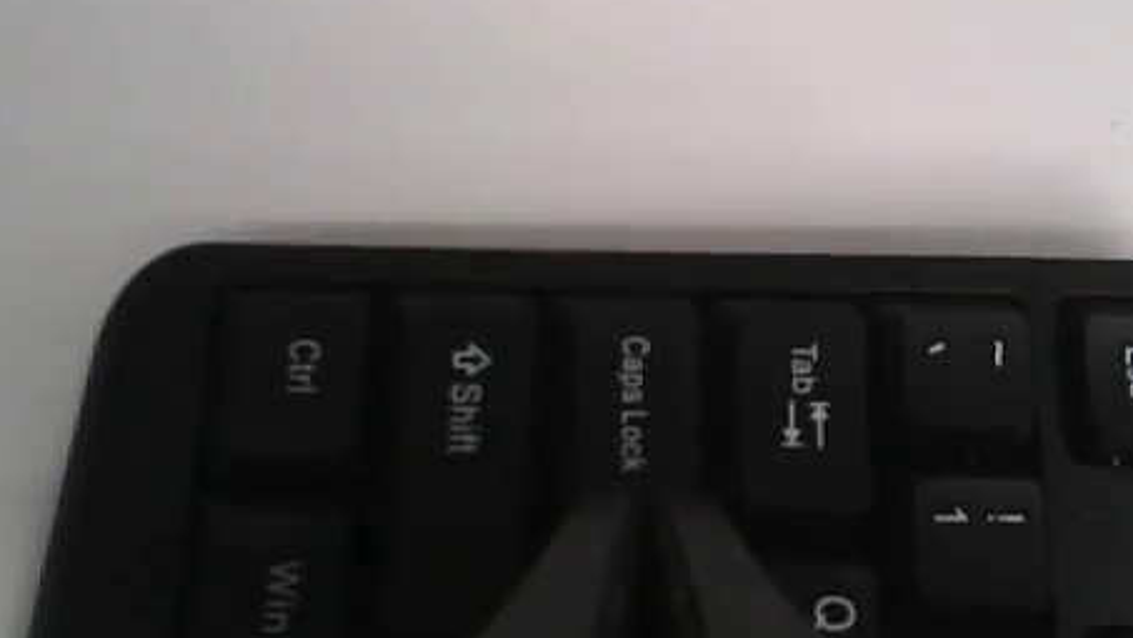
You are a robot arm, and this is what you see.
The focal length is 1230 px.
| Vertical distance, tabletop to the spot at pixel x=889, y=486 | 2.1 cm |
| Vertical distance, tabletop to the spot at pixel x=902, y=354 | 2.2 cm |
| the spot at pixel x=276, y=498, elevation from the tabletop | 1.8 cm |
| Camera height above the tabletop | 15.7 cm |
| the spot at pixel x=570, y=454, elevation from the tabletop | 2.0 cm |
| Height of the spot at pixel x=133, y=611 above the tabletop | 1.6 cm |
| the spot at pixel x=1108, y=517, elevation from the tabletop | 2.0 cm |
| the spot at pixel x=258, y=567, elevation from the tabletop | 1.9 cm |
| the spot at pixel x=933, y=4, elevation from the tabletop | 0.0 cm |
